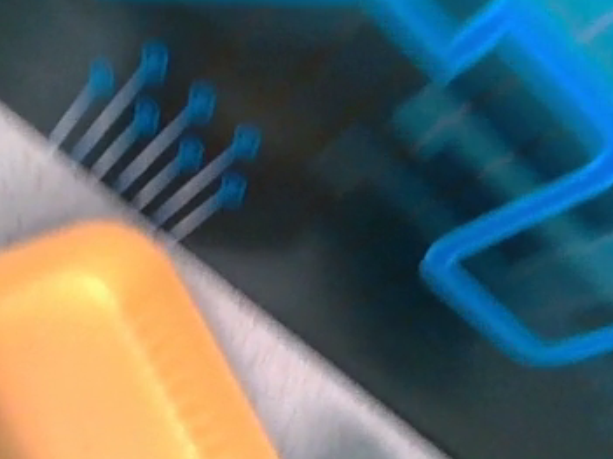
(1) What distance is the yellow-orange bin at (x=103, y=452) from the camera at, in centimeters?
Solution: roughly 40.6 cm
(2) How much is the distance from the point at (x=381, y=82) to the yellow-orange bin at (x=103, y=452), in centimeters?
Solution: roughly 27.5 cm
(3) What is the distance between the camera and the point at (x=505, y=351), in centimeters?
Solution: roughly 49.7 cm
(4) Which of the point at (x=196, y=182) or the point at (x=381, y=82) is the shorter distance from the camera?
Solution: the point at (x=381, y=82)
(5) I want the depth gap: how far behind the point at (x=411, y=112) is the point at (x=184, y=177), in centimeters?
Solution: roughly 7.7 cm
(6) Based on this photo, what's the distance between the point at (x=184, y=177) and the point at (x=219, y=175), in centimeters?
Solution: roughly 2.7 cm
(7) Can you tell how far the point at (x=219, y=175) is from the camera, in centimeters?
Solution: roughly 45.2 cm
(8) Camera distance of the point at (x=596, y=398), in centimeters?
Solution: roughly 50.3 cm
